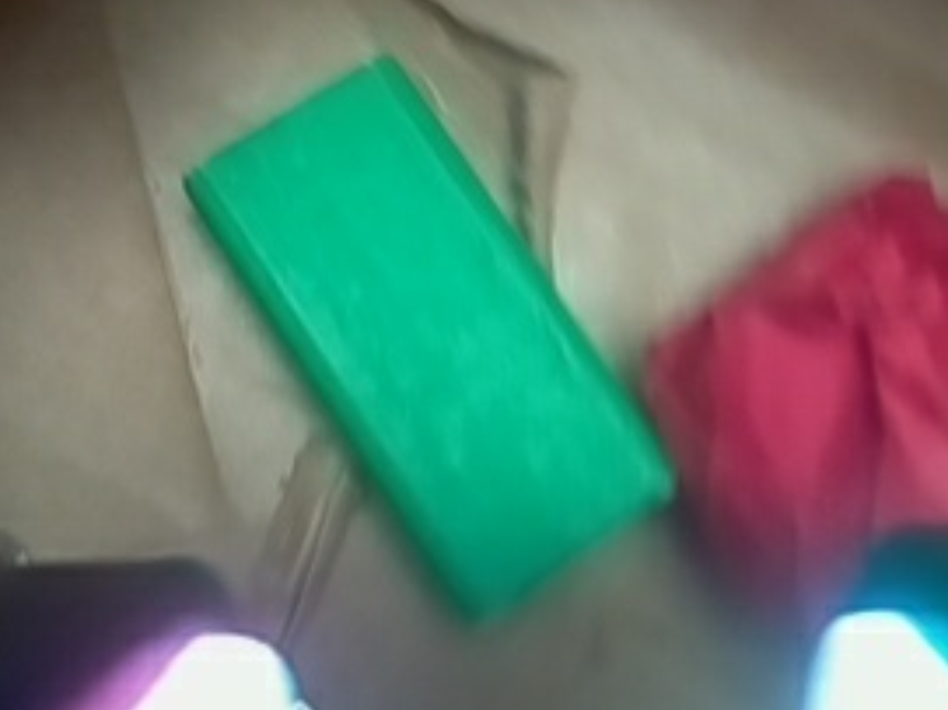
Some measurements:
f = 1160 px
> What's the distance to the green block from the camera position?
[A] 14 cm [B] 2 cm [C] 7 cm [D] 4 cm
A
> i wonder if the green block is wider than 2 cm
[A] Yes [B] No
A
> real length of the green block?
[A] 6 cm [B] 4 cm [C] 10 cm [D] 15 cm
A
